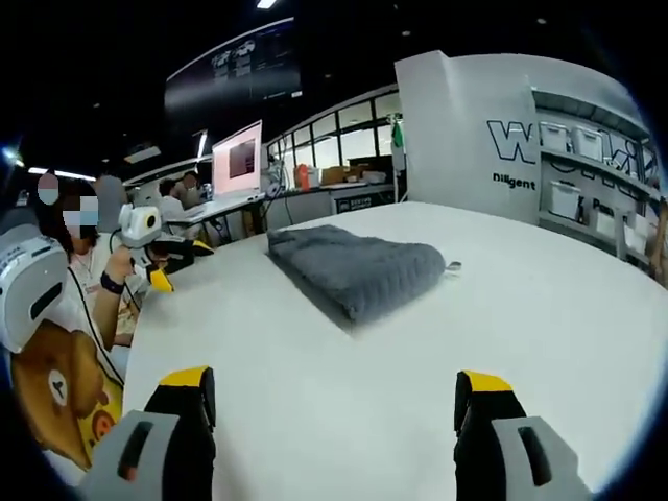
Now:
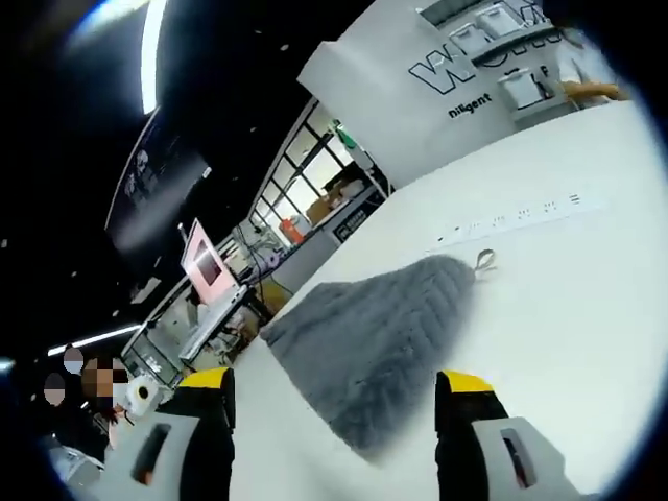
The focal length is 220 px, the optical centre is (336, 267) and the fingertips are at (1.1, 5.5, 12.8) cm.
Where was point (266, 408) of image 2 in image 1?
[252, 283]
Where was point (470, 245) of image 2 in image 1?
[448, 255]
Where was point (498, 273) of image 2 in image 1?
[458, 280]
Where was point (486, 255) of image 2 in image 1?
[456, 265]
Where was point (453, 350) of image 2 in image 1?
[410, 301]
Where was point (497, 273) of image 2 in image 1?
[457, 279]
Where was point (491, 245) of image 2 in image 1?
[461, 262]
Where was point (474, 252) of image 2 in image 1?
[449, 259]
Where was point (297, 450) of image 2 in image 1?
[277, 317]
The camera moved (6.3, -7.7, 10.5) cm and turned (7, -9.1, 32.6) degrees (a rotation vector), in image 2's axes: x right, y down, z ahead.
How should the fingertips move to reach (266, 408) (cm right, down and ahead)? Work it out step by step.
Same point in image 1: (252, 283)
Lens distortion: too large to triangulate
Depth: about 27.0 cm
Right of the camera: about -10.5 cm
Down from the camera: about 21.2 cm
Offset = (right, down, depth) - fingertips = (-10.5, 21.2, 27.0) - (1.1, 5.5, 12.8) = (-11.6, 15.7, 14.2) cm
Between the fingers? no
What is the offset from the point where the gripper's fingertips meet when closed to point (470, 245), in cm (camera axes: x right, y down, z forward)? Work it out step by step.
Same point in image 1: (448, 255)
Lens distortion: too large to triangulate
Depth: about 25.9 cm
Right of the camera: about 18.3 cm
Down from the camera: about -3.0 cm
Offset = (right, down, depth) - fingertips = (18.3, -3.0, 25.9) - (1.1, 5.5, 12.8) = (17.2, -8.5, 13.1) cm
Between the fingers? no
